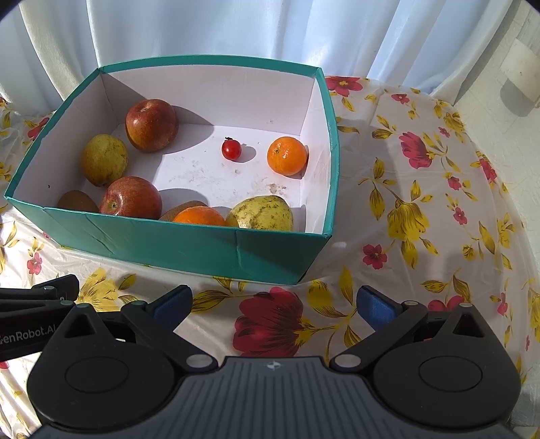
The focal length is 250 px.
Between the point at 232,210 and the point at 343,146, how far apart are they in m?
0.200

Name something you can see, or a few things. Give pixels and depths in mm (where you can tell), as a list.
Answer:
- cherry tomato [231, 148]: 281 mm
- teal cardboard box [189, 243]: 158 mm
- pale wall [506, 101]

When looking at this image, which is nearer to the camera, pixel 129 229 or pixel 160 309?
pixel 160 309

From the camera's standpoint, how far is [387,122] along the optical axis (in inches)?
14.77

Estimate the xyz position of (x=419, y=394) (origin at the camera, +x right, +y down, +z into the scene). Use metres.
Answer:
(0.032, 0.037, 0.039)

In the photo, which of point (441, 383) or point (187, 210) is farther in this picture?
point (187, 210)

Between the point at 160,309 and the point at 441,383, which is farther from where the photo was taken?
the point at 160,309

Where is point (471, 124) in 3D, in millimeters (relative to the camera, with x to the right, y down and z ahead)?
(452, -233, 403)

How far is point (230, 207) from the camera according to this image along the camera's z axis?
0.874 ft

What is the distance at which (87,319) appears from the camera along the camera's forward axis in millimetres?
65

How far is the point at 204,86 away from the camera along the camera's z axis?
0.262 meters

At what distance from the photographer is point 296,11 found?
289mm

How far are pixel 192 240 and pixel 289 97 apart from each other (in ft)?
0.697

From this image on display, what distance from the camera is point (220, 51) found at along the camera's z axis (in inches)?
13.69

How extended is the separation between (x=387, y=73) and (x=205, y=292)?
49.9 cm

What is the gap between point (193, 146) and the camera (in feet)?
0.987

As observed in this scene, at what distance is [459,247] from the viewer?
279 mm

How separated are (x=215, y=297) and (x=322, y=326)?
4.05 inches
